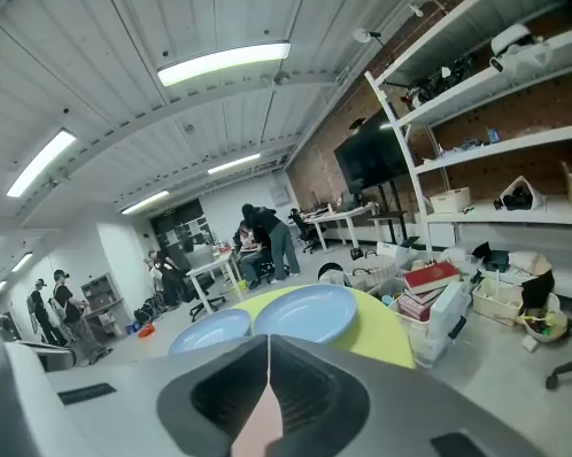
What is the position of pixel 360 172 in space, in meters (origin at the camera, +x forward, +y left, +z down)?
(2.173, -0.963, -0.736)

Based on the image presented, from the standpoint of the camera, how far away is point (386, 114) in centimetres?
146.9

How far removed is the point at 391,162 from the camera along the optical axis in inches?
66.16

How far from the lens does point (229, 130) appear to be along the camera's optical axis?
2940 mm

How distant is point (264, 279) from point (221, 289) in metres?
1.002

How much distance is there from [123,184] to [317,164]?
13.784 feet

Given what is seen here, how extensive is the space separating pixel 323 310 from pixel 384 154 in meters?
1.927

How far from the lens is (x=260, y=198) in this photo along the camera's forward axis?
5.046 m

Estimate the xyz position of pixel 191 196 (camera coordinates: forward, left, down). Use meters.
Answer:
(4.530, 2.667, -0.955)

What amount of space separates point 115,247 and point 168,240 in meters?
1.628

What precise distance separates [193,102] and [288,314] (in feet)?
8.174

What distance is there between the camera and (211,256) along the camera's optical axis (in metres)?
2.151

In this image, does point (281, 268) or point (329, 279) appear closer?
point (329, 279)

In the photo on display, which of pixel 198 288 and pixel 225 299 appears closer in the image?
pixel 198 288

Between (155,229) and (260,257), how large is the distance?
3667 millimetres

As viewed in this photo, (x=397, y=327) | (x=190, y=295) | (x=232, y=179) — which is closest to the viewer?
(x=397, y=327)

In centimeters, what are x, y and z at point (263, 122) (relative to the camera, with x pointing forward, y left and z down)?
(312.9, 40.1, -206.6)

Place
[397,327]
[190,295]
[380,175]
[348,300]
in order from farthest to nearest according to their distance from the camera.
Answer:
[190,295] > [380,175] > [348,300] > [397,327]

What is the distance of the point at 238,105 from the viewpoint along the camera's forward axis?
2363mm

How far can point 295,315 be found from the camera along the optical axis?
42.2cm

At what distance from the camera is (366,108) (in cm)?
211.3

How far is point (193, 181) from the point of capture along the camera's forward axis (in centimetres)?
418.8

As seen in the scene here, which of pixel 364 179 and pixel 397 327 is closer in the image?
pixel 397 327
